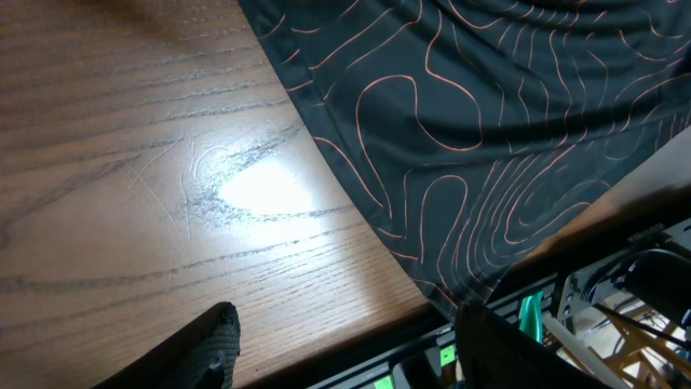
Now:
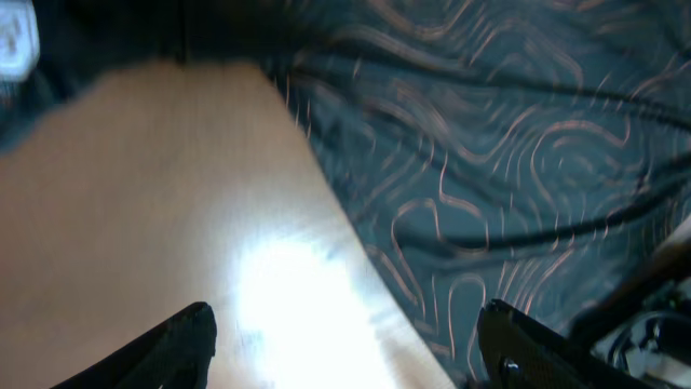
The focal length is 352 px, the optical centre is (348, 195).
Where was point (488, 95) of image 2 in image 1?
out of view
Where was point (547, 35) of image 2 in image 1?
out of view
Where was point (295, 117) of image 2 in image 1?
out of view
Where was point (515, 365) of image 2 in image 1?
on the gripper
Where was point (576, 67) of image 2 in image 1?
out of view
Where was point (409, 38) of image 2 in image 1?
out of view
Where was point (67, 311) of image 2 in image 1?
out of view
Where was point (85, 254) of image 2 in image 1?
out of view
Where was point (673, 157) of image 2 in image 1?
out of view
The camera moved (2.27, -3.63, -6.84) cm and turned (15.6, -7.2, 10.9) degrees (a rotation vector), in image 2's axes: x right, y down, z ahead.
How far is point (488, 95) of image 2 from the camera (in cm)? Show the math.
Same point in image 1: out of view, so can't triangulate
Depth ≈ 28.0 cm
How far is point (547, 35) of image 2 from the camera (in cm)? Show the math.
Same point in image 1: out of view, so can't triangulate
Depth ≈ 28.7 cm
